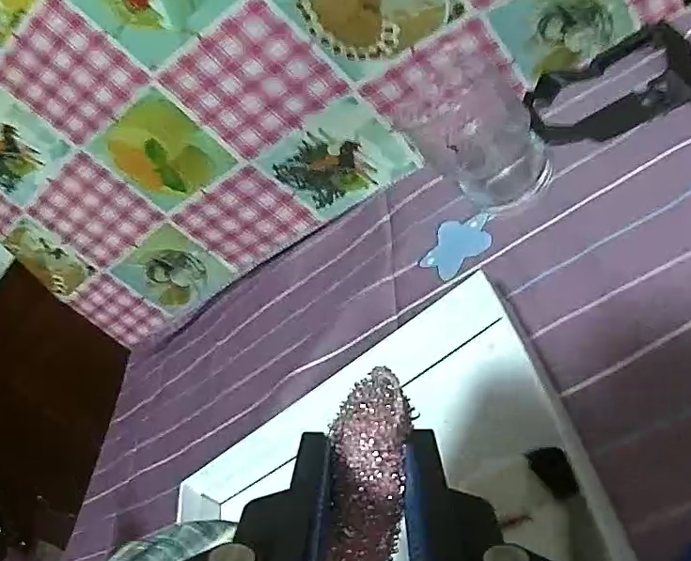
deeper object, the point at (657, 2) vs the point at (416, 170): point at (416, 170)
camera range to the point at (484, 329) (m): 0.345
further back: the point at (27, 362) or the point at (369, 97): point at (27, 362)
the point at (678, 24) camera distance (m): 0.392
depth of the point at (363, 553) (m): 0.112
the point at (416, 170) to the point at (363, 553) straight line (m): 0.467
